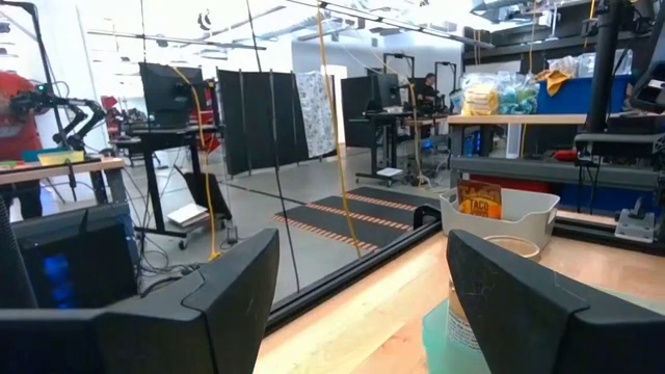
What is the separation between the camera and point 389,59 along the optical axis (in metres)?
5.01

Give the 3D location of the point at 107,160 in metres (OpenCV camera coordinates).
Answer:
(-1.412, -0.185, 2.071)

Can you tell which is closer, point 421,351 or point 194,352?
point 194,352

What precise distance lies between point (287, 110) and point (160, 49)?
1916 millimetres

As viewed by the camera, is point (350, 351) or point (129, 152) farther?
point (129, 152)

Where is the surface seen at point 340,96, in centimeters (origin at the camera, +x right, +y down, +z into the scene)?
(7.7, -140.5, 502.4)

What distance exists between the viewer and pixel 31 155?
2.00 meters

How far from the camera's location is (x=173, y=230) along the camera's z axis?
287.8 cm

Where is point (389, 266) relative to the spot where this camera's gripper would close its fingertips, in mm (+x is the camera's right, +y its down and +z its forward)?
(78, 106, 442)

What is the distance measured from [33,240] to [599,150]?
2550 mm

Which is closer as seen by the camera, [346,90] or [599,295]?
[599,295]

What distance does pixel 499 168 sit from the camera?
89.73 inches

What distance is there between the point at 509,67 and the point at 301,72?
9.786ft

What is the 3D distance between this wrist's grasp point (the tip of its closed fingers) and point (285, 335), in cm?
33.2

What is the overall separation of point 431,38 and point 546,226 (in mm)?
5172

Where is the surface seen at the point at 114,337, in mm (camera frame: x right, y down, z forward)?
(-25, 17, 38)

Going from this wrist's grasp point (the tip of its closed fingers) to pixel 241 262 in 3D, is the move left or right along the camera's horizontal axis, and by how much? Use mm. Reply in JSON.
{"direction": "left", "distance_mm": 32}

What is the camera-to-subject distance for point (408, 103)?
14.534ft

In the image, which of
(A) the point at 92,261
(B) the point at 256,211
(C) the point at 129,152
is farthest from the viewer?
(B) the point at 256,211

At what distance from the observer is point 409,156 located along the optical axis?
179.90 inches

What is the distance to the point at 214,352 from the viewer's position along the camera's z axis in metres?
0.06

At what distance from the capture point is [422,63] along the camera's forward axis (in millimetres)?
5159

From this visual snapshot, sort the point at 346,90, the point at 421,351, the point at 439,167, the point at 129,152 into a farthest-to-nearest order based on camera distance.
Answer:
1. the point at 346,90
2. the point at 439,167
3. the point at 129,152
4. the point at 421,351

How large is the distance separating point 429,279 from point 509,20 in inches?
209.36

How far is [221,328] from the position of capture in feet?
0.20

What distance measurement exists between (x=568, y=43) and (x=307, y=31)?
3.34 meters

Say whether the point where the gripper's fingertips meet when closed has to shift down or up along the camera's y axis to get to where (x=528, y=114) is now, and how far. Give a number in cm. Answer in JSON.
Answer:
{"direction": "up", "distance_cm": 47.1}
